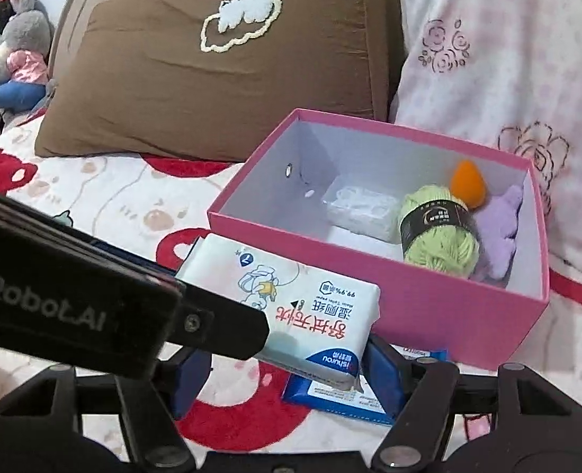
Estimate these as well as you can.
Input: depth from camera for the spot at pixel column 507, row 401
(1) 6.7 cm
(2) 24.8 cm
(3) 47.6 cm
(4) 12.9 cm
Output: (1) 6.7 cm
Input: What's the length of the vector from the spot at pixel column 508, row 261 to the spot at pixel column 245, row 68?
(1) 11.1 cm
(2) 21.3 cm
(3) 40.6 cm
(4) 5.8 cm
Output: (3) 40.6 cm
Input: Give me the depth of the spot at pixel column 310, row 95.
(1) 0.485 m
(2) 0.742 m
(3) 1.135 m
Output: (1) 0.485 m
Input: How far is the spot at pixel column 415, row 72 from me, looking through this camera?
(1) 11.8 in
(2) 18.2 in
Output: (2) 18.2 in
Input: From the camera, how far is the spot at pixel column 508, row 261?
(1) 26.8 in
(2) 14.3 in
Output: (2) 14.3 in
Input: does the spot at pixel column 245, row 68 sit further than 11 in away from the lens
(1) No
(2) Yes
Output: (2) Yes
